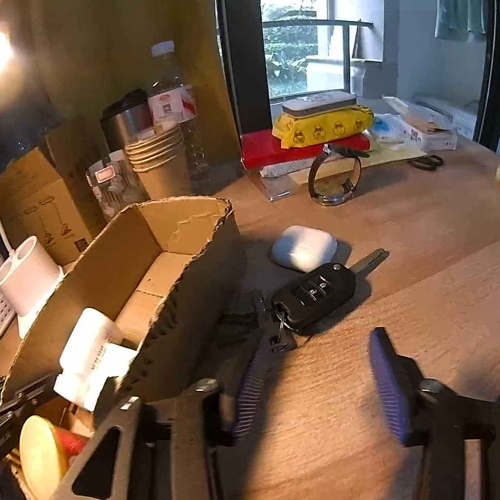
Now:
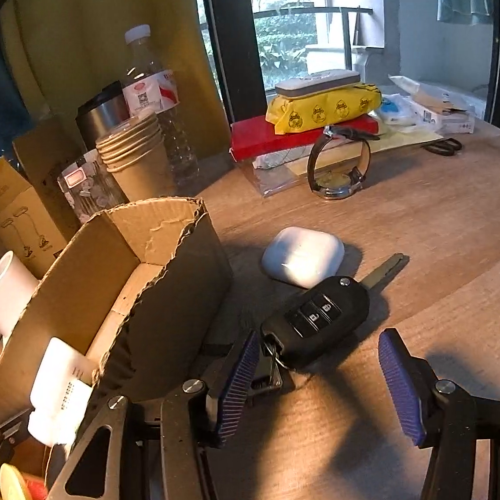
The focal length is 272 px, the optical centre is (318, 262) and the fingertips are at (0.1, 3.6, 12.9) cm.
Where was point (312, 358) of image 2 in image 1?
[311, 323]
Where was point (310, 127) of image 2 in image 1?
[312, 143]
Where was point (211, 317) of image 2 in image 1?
[229, 294]
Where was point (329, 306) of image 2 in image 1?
[325, 284]
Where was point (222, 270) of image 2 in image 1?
[239, 258]
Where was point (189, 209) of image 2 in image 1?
[217, 206]
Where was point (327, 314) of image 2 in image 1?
[323, 290]
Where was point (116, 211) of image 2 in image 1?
[148, 205]
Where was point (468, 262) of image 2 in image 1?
[436, 258]
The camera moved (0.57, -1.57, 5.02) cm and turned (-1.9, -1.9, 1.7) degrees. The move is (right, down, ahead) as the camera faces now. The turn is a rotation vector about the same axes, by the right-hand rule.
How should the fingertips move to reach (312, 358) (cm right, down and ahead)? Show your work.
In image 1: (311, 323)
Lens distortion: too large to triangulate
Depth by eye ≈ 14.1 cm
Right of the camera ≈ -0.3 cm
Down from the camera ≈ 5.2 cm
From the fingertips = (right, down, depth) - fingertips = (-0.3, 5.2, 14.1) - (0.1, 3.6, 12.9) = (-0.4, 1.6, 1.2) cm
Is that point where the fingertips would close? maybe
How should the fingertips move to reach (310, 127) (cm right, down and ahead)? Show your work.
In image 1: (312, 143)
Lens distortion: too large to triangulate
Depth by eye ≈ 28.6 cm
Right of the camera ≈ -0.8 cm
Down from the camera ≈ -15.6 cm
From the fingertips = (right, down, depth) - fingertips = (-0.8, -15.6, 28.6) - (0.1, 3.6, 12.9) = (-0.9, -19.2, 15.7) cm
Is that point where the fingertips would close? no
